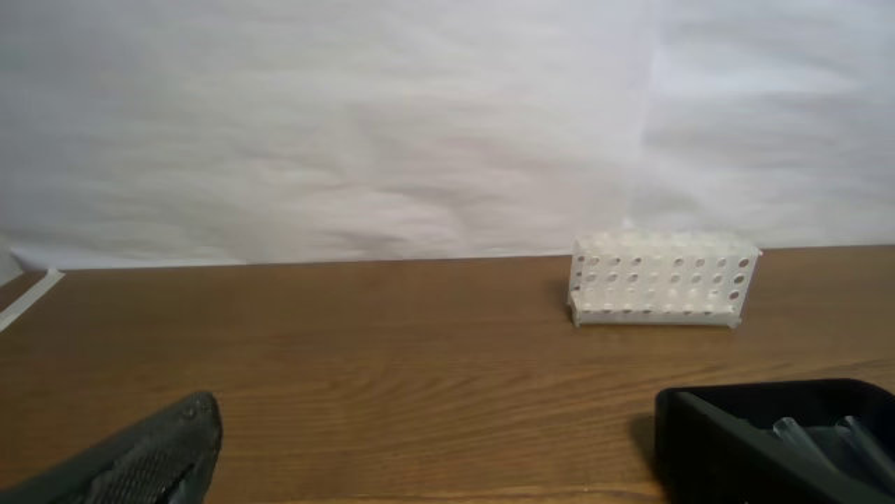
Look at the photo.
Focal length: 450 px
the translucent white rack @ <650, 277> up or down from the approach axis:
down
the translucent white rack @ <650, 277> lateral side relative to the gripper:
right
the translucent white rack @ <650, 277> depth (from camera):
18.9 in
